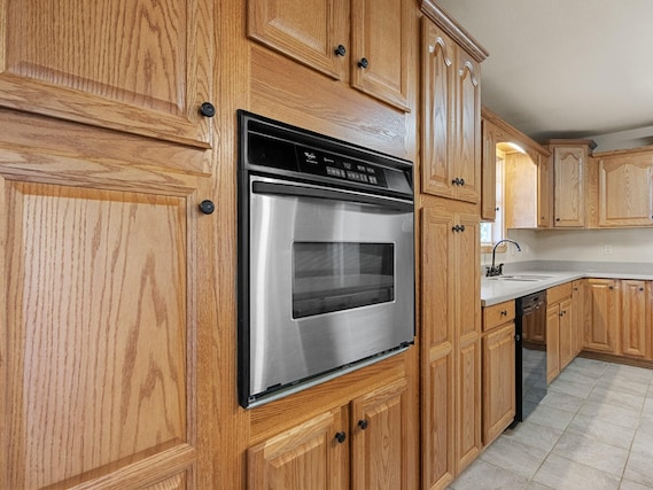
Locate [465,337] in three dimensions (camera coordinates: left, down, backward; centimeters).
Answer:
(-67, 45, -177)

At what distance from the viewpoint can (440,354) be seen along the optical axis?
1.58 meters

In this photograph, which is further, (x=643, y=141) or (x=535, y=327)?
(x=643, y=141)

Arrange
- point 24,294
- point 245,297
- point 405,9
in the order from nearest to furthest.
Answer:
point 24,294 → point 245,297 → point 405,9

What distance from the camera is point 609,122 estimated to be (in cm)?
368

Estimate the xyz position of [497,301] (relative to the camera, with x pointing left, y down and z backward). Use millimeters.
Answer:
(-945, 311, -2019)

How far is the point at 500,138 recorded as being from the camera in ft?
9.22

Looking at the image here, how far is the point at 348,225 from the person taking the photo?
3.63ft

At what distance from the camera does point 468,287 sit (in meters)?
1.80

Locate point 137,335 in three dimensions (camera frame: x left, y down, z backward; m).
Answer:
(0.36, 0.17, -0.73)

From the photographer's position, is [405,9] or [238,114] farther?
[405,9]

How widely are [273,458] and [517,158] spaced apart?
380 centimetres

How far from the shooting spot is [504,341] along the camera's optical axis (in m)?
2.14

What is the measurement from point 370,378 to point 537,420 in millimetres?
1966

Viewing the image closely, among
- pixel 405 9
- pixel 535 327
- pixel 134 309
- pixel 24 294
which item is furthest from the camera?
pixel 535 327

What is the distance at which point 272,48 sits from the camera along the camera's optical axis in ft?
3.09

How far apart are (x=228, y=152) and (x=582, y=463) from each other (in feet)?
8.08

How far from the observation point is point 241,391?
0.87 metres

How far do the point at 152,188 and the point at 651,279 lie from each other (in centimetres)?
434

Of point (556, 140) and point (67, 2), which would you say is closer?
point (67, 2)

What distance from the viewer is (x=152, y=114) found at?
0.74m

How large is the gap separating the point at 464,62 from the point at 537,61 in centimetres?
113

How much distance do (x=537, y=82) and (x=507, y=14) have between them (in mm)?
1016
